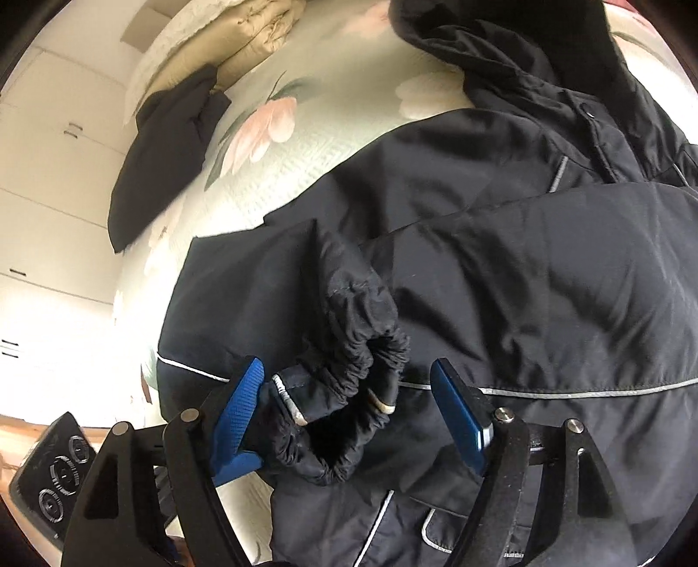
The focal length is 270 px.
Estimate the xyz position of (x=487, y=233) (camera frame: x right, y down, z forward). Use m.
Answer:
(0.075, -0.030, 0.126)

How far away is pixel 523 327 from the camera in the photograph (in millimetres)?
114

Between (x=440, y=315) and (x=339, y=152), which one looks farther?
(x=339, y=152)

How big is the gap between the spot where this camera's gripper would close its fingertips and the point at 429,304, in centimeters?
5.1

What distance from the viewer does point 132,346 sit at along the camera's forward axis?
14.51 inches

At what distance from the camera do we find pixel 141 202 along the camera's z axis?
0.443m

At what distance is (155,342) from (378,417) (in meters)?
0.362

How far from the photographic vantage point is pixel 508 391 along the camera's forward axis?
113 mm

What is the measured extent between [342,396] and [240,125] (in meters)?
0.432

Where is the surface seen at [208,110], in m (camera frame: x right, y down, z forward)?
(-0.310, -0.405, 0.438)

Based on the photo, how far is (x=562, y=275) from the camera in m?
0.108

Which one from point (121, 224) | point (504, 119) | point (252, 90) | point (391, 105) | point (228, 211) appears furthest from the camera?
point (121, 224)

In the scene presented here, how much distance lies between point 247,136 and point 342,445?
0.392 metres

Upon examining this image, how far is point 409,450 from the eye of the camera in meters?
0.120

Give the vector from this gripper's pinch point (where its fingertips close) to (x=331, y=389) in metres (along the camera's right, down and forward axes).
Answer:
(-0.007, 0.004, -0.025)

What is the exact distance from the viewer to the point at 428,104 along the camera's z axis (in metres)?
0.196

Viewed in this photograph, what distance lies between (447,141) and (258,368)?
0.575ft

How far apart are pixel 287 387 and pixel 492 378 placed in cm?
10.2

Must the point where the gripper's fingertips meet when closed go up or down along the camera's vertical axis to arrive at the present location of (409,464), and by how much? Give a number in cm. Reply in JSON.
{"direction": "down", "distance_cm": 5.6}

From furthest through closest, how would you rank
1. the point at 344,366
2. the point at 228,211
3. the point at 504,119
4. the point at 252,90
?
the point at 252,90 → the point at 228,211 → the point at 504,119 → the point at 344,366

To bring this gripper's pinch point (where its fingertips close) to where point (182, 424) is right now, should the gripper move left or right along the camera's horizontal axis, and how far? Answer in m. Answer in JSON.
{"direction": "left", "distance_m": 0.051}

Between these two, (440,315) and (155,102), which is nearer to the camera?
(440,315)

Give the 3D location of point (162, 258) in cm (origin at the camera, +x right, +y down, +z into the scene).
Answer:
(-30.0, -5.3, 36.1)

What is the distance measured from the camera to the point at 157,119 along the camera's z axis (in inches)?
15.16

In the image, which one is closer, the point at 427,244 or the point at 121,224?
the point at 427,244

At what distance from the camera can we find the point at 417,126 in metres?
0.158

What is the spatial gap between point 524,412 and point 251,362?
136 mm
